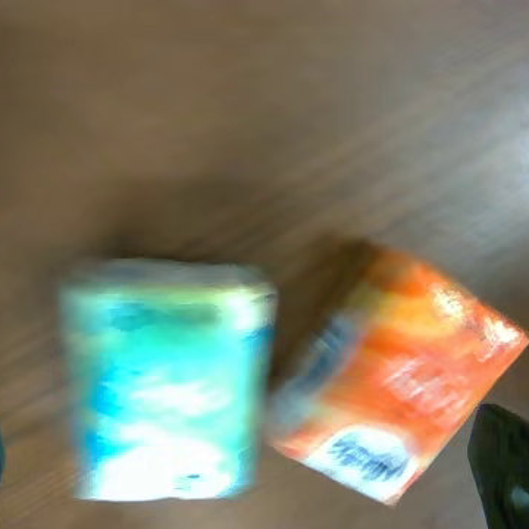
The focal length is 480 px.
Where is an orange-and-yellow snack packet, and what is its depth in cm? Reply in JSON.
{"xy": [412, 351], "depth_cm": 15.0}
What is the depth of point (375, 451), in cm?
16.0
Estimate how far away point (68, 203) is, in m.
0.156
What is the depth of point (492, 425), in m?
0.086
